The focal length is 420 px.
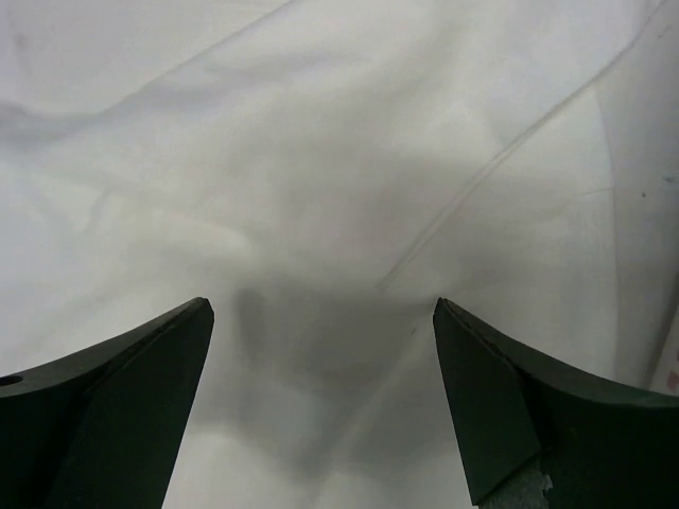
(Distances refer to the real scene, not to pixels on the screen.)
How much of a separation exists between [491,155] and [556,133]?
2.5 centimetres

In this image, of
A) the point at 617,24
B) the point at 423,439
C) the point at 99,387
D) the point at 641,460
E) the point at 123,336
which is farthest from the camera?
the point at 423,439

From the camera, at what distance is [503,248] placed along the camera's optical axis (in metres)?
0.162

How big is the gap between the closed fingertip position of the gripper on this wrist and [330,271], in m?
0.022

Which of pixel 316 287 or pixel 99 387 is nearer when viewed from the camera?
pixel 99 387

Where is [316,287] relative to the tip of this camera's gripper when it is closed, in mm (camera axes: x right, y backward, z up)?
(-3, -20, 6)

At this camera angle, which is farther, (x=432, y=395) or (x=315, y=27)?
(x=432, y=395)

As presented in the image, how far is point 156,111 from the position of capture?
0.161m

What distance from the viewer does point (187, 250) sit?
0.170 m

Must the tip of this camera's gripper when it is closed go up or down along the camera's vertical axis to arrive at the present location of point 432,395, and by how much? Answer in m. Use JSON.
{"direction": "down", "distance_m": 0.040}

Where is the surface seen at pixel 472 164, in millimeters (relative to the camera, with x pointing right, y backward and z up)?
(50, -157, 36)

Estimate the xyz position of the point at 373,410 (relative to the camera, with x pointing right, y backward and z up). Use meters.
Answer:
(0.015, -0.177, -0.064)

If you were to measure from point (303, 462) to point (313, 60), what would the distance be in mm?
167

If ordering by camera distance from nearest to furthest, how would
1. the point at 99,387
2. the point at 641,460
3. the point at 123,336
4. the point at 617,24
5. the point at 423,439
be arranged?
the point at 641,460, the point at 99,387, the point at 123,336, the point at 617,24, the point at 423,439

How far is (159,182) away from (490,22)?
5.48 inches

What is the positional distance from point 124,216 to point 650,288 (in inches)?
8.34

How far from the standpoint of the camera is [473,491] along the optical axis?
10.6 centimetres

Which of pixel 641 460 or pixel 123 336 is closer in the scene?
pixel 641 460

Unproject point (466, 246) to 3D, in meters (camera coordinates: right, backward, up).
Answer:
(0.049, -0.162, 0.006)

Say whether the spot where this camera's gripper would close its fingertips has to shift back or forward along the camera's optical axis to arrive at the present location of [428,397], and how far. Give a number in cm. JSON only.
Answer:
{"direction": "forward", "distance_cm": 2.5}

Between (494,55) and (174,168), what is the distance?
12.9 centimetres

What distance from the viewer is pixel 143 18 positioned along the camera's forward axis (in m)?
0.156

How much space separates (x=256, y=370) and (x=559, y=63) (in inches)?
6.61

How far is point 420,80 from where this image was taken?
0.503 feet

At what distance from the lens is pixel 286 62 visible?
0.155 metres

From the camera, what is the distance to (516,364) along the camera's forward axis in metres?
0.087

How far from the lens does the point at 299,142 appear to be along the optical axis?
160 millimetres
